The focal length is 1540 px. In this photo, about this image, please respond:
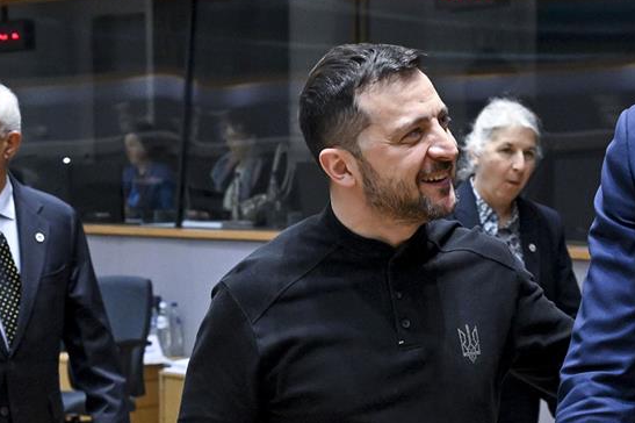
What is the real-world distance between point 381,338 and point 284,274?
172mm

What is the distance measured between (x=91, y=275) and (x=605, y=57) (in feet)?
9.22

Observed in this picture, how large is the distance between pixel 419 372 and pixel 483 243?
30cm

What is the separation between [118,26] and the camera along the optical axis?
9.39m

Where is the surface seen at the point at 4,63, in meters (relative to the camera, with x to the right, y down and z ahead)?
(-2.00, -0.94, 10.20)

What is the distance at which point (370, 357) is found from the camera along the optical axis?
2.27 meters

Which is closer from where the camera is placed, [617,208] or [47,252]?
[617,208]

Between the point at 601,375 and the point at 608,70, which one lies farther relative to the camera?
the point at 608,70

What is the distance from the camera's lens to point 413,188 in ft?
7.53

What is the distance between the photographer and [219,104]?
8803 mm

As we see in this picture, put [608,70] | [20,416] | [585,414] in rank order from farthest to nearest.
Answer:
1. [608,70]
2. [20,416]
3. [585,414]

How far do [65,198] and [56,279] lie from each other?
5631 millimetres

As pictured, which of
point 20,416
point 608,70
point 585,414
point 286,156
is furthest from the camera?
point 286,156

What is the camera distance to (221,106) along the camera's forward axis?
879cm

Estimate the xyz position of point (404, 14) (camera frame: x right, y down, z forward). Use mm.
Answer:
(419, -943, 7462)

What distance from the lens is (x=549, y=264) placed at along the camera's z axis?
4.36 metres

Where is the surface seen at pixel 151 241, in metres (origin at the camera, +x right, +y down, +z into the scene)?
(-0.93, 0.17, 8.86)

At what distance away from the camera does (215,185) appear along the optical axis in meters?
8.72

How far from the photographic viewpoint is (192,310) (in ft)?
27.8

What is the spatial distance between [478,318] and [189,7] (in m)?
6.73

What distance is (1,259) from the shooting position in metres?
4.04

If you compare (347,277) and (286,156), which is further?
(286,156)

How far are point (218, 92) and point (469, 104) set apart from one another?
2188 millimetres
